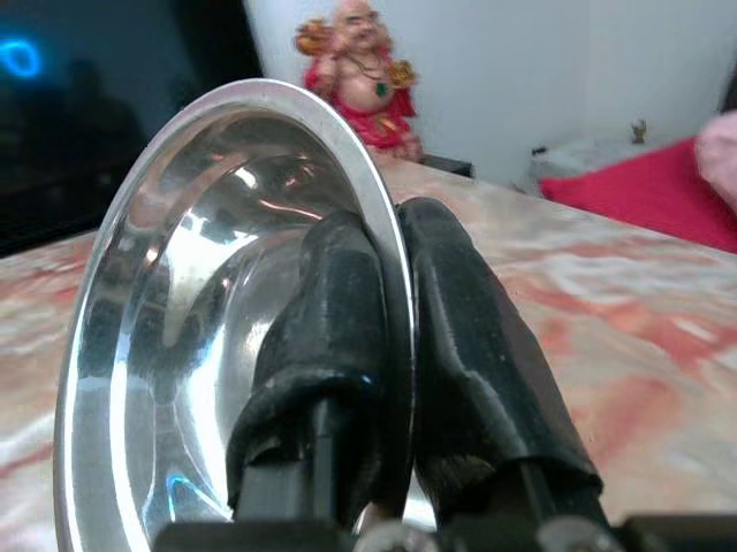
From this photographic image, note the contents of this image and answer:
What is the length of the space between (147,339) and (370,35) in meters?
1.292

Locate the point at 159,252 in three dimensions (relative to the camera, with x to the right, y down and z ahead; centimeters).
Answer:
(-7.9, -0.8, 17.3)

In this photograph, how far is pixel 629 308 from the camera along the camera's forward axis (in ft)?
1.117

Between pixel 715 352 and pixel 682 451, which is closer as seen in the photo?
pixel 682 451

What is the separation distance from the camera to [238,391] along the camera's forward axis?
0.157m

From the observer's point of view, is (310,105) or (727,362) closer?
(310,105)

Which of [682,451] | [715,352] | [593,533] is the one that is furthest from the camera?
[715,352]

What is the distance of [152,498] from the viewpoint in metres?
0.156

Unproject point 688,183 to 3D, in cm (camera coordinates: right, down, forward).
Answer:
(57.5, -16.0, 82.4)

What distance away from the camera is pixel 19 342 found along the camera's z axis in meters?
0.496

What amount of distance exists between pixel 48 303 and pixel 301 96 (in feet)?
2.087

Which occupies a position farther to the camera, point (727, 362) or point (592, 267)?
point (592, 267)

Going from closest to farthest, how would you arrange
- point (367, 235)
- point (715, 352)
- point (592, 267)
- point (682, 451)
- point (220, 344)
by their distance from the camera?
point (367, 235), point (220, 344), point (682, 451), point (715, 352), point (592, 267)

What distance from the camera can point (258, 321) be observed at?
6.22 inches

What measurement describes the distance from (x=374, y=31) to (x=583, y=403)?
4.140 ft

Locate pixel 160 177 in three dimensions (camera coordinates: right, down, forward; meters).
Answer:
(-0.071, -0.033, 0.158)

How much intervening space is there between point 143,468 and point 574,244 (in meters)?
0.420

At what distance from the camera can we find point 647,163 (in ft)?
2.885

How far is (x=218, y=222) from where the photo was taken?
0.540 ft

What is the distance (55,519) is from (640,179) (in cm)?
96.4

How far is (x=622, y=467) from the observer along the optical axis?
0.728ft

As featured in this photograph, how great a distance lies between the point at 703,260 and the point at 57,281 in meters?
0.793

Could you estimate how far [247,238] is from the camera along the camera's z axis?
16.4 cm
